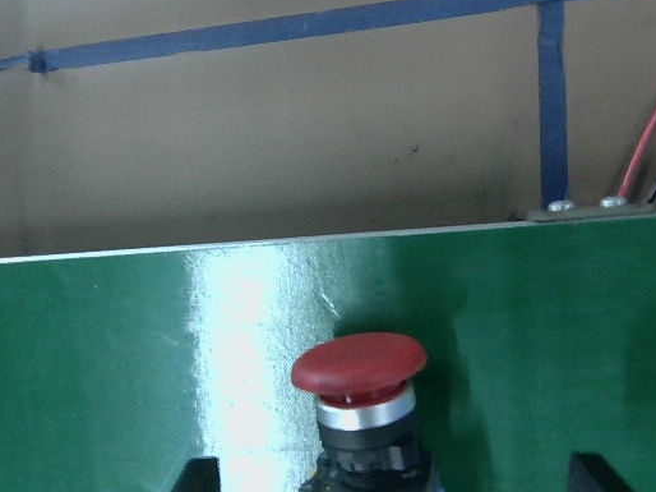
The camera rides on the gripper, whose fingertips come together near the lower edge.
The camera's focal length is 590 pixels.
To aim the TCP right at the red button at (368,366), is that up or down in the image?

Up.

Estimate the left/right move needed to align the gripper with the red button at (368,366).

6 mm to the left.

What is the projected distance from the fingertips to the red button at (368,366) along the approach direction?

10 mm.

